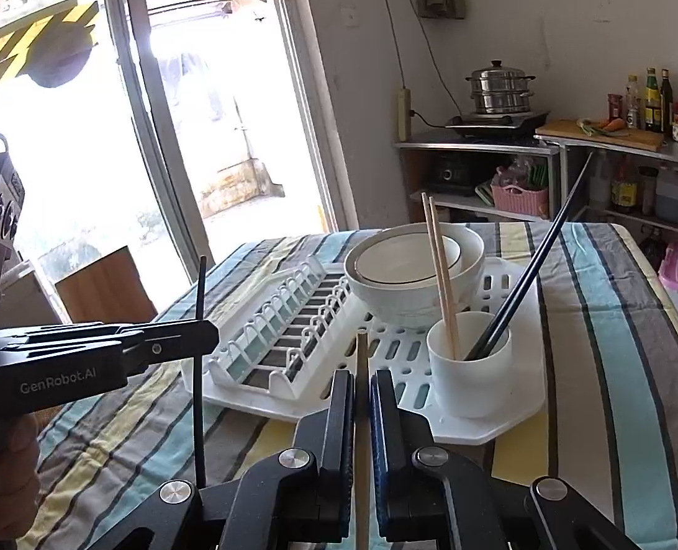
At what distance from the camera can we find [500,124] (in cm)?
122.0

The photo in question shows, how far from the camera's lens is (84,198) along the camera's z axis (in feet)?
3.527

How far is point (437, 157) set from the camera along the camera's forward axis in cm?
164.6

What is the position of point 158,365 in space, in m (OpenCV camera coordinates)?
(-0.245, 0.120, 0.468)

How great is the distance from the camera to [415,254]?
1.464 feet

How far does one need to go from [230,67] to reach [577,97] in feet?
8.057

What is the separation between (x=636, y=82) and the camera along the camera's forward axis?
100.3 cm

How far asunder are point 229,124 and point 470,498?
118.24 inches

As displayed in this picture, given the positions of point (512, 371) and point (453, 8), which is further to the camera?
point (453, 8)

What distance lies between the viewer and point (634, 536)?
0.150 meters

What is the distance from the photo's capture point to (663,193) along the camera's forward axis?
3.373ft

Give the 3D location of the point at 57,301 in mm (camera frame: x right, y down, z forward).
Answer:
(-928, 79, 1007)

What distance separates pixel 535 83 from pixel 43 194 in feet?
6.500

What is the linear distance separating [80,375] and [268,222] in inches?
117.86

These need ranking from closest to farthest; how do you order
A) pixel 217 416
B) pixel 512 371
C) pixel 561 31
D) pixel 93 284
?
pixel 512 371 → pixel 217 416 → pixel 93 284 → pixel 561 31

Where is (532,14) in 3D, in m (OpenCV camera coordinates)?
(0.825, -1.156, 1.227)

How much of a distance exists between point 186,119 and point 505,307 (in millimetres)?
2737

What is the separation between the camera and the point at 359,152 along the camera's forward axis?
1519 millimetres

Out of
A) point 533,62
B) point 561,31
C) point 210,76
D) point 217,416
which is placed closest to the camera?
point 217,416

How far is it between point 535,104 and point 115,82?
168.8 cm

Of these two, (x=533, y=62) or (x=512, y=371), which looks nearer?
(x=512, y=371)

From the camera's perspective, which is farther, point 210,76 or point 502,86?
point 210,76

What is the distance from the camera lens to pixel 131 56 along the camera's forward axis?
3.266 feet
